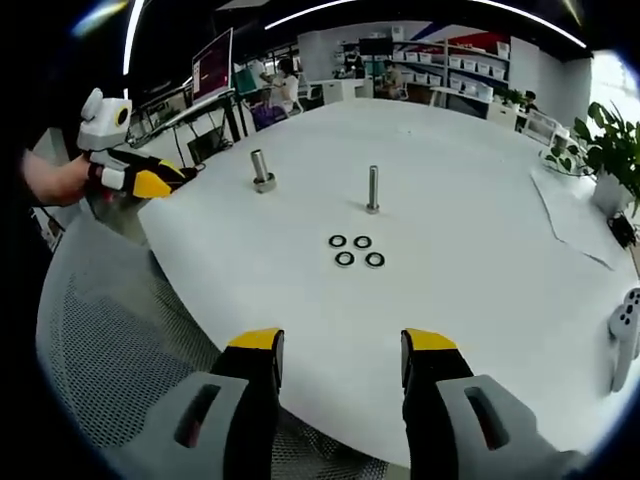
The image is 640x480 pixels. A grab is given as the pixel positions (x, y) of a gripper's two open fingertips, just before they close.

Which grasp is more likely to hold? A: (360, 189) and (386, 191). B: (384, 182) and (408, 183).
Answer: A

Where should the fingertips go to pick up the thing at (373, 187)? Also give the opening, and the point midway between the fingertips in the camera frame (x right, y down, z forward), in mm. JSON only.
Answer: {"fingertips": [[363, 182], [384, 198]], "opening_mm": 44, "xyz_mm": [47, -58, 244]}

